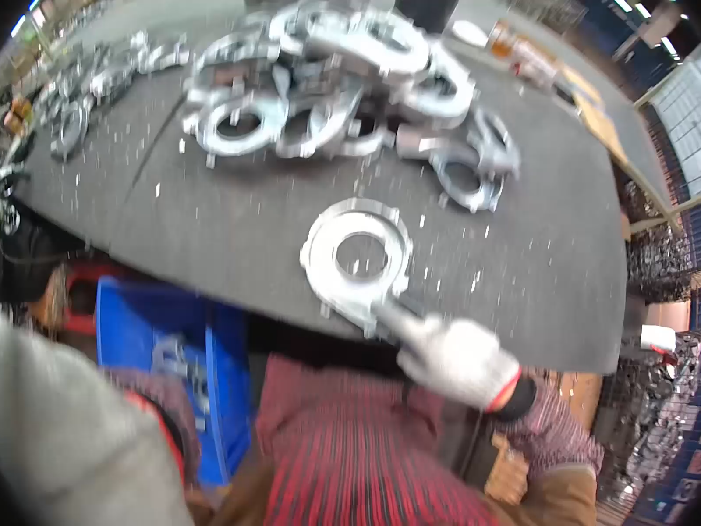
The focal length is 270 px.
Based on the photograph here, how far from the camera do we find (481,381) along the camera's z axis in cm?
23.8

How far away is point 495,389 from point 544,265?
1.122ft

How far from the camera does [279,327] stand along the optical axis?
22.34 inches

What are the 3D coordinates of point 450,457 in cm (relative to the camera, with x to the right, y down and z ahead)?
(48.9, 96.0, 101.3)

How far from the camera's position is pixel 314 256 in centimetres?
39.2

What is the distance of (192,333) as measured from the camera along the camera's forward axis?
0.757 metres

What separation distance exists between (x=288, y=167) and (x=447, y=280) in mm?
318

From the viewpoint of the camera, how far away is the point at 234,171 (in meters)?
0.414

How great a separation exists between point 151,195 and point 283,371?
43.9 centimetres

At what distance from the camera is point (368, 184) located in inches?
17.00

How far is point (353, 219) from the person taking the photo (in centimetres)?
40.9

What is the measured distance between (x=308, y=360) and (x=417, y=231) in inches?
13.26

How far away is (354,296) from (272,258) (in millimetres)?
137

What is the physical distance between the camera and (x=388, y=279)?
39.7 centimetres

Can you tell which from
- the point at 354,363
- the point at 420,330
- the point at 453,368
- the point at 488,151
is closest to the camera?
the point at 453,368

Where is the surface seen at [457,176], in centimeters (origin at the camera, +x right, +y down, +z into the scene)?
(20.7, -16.8, 47.7)

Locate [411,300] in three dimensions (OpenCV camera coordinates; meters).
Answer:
(0.088, 0.054, 0.387)

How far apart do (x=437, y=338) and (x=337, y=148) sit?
31.0 cm

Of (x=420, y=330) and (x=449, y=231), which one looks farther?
(x=449, y=231)

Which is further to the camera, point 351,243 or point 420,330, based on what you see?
point 351,243

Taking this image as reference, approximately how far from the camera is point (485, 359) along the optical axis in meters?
0.250

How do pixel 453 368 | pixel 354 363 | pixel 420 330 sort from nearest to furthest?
1. pixel 453 368
2. pixel 420 330
3. pixel 354 363
